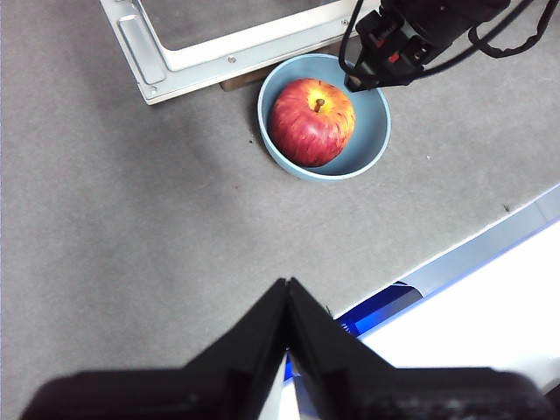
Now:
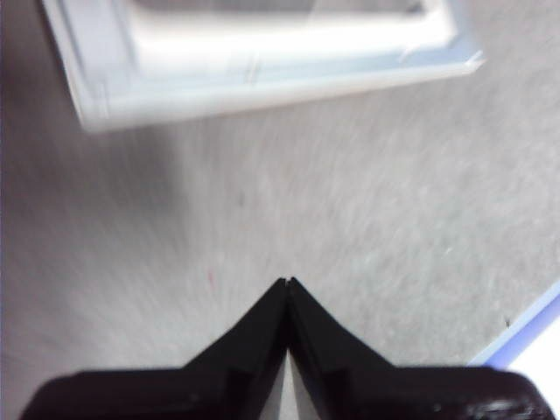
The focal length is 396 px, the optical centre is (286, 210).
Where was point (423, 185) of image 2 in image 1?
[397, 114]
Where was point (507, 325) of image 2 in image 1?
[506, 210]
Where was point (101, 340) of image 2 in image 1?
[183, 219]
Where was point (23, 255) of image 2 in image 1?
[144, 181]
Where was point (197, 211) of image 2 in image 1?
[226, 152]
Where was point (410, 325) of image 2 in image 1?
[395, 211]
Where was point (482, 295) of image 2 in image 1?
[472, 188]
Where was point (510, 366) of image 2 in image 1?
[518, 244]
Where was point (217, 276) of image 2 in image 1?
[242, 185]
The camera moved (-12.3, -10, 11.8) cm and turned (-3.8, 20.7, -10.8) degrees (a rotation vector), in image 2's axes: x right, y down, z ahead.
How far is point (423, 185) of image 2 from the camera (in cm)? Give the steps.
Same point in image 1: (397, 114)
Lens distortion: small
With the camera's turn undone = (397, 114) rotated by (3.8, -20.7, 10.8) degrees = (270, 99)
Parallax in x = 270 - 423 = -153 px
Pixels from centre = 270 - 286 = -16 px
Depth = (focal length * move right - pixels from centre * move ahead) / parallax = (396 * (-12.3) - (-16) * 11.8) / (-153) = (-4870.8 - (-188.8)) / (-153) = -4682 / (-153) = 30.6 cm
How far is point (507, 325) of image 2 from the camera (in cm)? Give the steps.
Same point in image 1: (506, 210)
Lens distortion: small
With the camera's turn undone = (506, 210) rotated by (3.8, -20.7, 10.8) degrees = (344, 209)
Parallax in x = 344 - 507 = -163 px
Pixels from centre = 344 - 286 = 58 px
Depth = (focal length * move right - pixels from centre * move ahead) / parallax = (396 * (-12.3) - 58 * 11.8) / (-163) = (-4870.8 - 684.4) / (-163) = -5555.2 / (-163) = 34.1 cm
